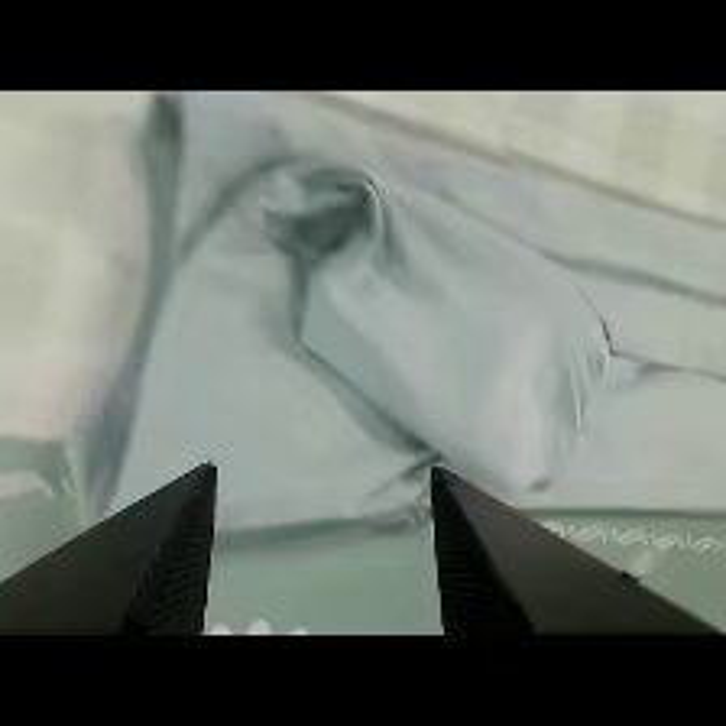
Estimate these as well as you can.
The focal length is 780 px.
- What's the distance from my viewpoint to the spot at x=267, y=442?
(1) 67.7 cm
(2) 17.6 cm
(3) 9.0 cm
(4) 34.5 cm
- 4
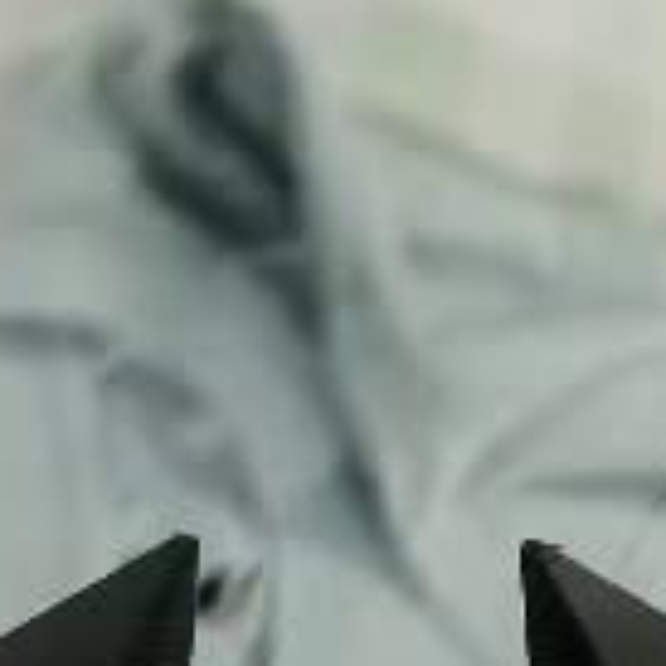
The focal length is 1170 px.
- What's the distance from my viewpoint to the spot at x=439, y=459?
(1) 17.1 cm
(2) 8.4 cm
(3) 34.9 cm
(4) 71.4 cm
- 3
